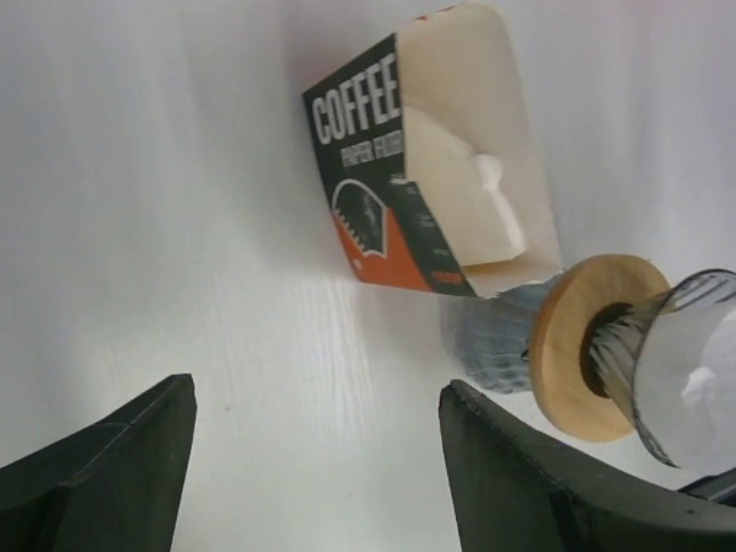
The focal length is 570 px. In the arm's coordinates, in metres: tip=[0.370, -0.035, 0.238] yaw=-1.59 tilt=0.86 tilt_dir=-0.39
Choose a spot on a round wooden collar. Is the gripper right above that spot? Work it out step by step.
Round wooden collar: pixel (598, 283)
Going straight down, the gripper lands at: (181, 323)
Offset right in the image: about 0.234 m
Offset up in the image: about 0.024 m
Image right, in the arm's axes = (cos(yaw), sin(yaw)) = (cos(-1.59), sin(-1.59)) = (-0.019, -1.000)
Image up, in the arm's axes = (-sin(yaw), cos(yaw)) = (1.000, -0.019)
Move = offset right * image right + offset up * image up = 0.234 * (-0.019, -1.000) + 0.024 * (1.000, -0.019) = (0.020, -0.234) m
Goal = tip + move = (0.370, -0.035) + (0.020, -0.234) = (0.390, -0.269) m
Length of the move = sqrt(0.020^2 + (-0.234)^2) = 0.235 m
Lined up (within 0.02 m)? 0.235 >= 0.02, so no
